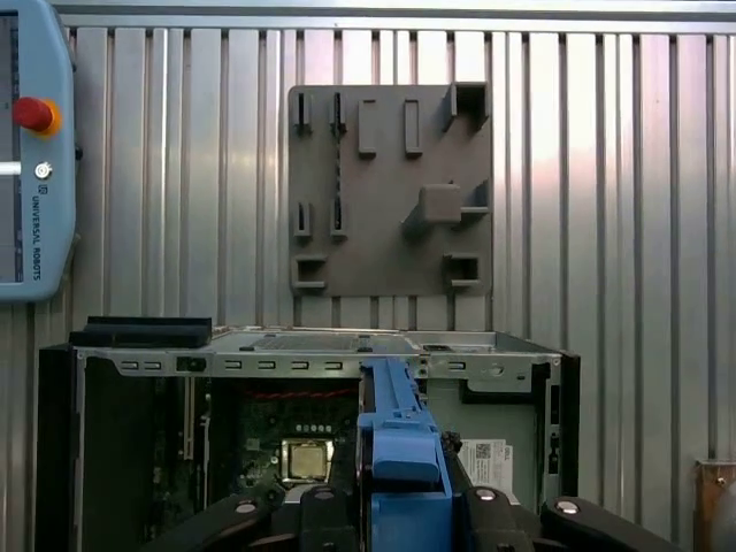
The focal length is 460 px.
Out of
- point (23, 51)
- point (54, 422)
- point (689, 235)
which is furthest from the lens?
point (689, 235)

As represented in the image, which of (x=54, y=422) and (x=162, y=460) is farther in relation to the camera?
(x=162, y=460)

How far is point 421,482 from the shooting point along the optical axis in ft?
0.397

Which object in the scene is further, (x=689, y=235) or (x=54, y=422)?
(x=689, y=235)

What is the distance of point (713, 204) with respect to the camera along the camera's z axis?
0.477 meters

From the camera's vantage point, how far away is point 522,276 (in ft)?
1.560

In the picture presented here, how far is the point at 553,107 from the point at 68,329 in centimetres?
55.7

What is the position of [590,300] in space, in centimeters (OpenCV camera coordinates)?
(23.3, 2.0, 47.4)

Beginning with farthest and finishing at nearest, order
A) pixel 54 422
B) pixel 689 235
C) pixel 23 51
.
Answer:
pixel 689 235, pixel 23 51, pixel 54 422

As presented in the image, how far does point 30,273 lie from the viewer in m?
0.426

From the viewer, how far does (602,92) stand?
1.570 feet

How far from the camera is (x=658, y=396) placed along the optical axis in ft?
1.555

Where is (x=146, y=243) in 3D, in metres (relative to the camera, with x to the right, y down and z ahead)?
(-0.230, -0.039, 0.469)

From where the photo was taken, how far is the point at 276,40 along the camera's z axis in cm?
47.3

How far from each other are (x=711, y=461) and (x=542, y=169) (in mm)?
351

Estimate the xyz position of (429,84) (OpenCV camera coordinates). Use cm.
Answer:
(6.3, -20.3, 46.7)

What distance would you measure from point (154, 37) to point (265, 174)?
0.608 feet

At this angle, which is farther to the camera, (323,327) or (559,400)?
(323,327)

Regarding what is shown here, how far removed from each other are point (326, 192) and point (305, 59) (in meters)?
0.144

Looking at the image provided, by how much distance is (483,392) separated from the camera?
307mm

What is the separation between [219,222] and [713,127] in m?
0.533

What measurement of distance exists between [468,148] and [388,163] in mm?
85

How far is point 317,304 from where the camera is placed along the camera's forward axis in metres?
0.469
